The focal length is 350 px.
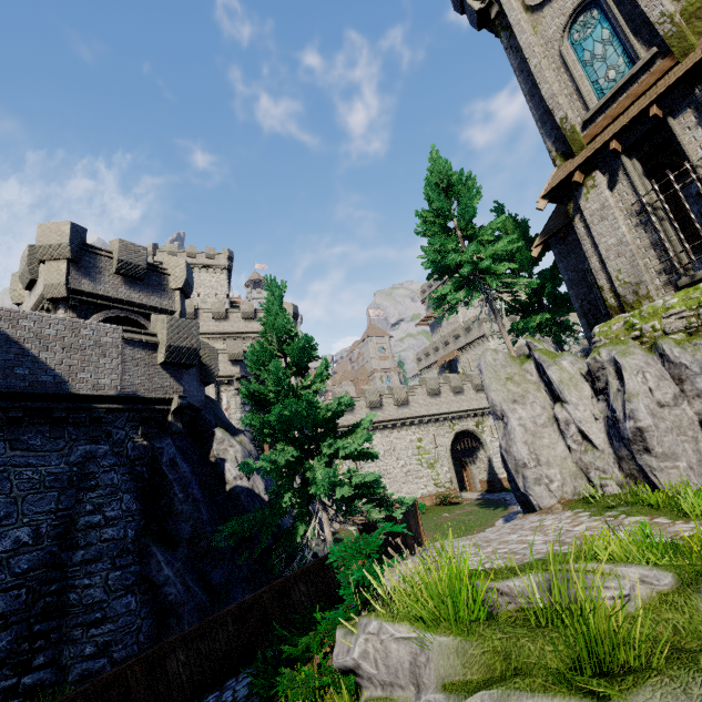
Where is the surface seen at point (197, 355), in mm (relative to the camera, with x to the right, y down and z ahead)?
(-6118, 181, 14168)

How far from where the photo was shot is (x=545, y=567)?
4216 mm

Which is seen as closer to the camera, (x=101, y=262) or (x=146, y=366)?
(x=146, y=366)

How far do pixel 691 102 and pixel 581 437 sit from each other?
34.0 feet

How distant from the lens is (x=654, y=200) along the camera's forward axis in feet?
37.5

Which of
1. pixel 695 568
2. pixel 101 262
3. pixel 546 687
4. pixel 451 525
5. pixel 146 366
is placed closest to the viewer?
pixel 546 687

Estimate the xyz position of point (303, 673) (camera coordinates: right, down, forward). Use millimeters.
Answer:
(-671, 4552, 4979)

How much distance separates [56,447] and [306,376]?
7.82m

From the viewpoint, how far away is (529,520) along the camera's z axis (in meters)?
10.4

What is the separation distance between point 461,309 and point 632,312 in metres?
58.3

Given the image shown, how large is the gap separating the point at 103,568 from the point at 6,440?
445 centimetres

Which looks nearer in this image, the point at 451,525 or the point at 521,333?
the point at 521,333

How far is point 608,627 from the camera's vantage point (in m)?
2.57

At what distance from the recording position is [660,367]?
999 centimetres

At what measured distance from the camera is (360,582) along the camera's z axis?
5.35m

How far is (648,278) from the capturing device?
450 inches

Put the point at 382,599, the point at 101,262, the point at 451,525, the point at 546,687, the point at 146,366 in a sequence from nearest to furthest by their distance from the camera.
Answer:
the point at 546,687 → the point at 382,599 → the point at 146,366 → the point at 101,262 → the point at 451,525

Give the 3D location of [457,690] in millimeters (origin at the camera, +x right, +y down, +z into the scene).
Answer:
(986, 3142, 3274)

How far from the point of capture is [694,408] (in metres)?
8.98

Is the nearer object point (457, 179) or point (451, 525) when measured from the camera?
point (457, 179)

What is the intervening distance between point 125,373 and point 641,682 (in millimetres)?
14086

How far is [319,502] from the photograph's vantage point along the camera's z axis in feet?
36.7

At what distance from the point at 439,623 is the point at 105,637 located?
32.3 feet
